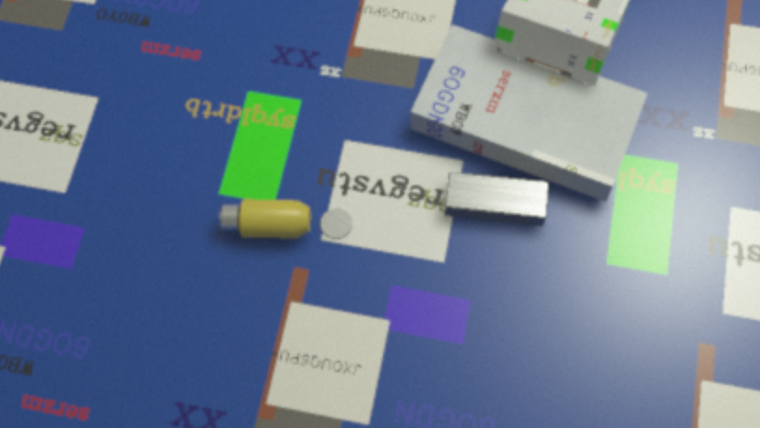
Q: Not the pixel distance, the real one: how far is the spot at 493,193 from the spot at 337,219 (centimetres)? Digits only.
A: 10
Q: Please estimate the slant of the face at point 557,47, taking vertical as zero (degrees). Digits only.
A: 23
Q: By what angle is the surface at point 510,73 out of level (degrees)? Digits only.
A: 0
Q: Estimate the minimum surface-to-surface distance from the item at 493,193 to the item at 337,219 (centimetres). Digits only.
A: 6
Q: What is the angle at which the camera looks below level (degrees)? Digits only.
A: 68
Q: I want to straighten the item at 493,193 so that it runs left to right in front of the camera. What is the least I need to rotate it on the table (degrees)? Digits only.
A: 7
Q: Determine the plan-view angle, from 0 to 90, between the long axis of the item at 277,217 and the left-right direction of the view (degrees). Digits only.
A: 2
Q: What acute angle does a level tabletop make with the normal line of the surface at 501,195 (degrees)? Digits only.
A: 90
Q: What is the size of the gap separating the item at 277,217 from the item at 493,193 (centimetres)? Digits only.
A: 8
